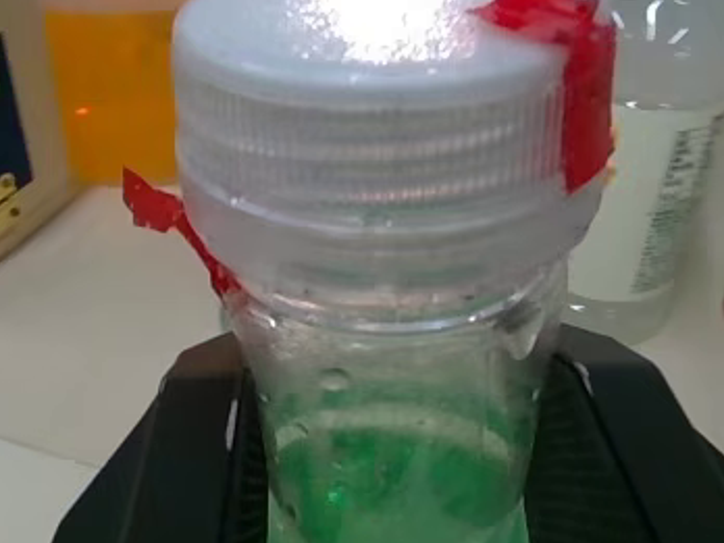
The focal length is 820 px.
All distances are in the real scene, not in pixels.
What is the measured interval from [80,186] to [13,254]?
0.062 metres

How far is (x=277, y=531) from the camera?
0.090 m

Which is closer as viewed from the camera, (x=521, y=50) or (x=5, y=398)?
(x=521, y=50)

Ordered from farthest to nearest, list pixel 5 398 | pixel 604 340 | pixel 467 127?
pixel 5 398 → pixel 604 340 → pixel 467 127

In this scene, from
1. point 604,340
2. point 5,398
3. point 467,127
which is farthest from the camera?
point 5,398

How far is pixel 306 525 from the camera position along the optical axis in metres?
0.087

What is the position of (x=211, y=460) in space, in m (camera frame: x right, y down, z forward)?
(-0.012, 0.015, 0.066)

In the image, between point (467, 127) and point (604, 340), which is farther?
point (604, 340)

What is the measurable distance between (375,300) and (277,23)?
0.024 m

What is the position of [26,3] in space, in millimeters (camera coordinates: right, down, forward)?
(-152, -121, 360)

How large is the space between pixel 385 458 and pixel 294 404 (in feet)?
0.034

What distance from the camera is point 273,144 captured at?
2.43 inches

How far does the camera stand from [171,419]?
0.234 feet

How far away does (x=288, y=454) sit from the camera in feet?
0.273

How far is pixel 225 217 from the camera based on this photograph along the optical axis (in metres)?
0.068

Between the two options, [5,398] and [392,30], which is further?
[5,398]

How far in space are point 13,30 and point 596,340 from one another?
1.130ft

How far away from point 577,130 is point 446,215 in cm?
1.3

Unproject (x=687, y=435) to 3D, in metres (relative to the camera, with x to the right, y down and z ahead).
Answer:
(0.027, 0.014, 0.070)

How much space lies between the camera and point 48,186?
40.1cm

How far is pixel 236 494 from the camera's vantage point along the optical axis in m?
0.065

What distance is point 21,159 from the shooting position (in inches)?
14.85

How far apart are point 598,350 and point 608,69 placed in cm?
2.8
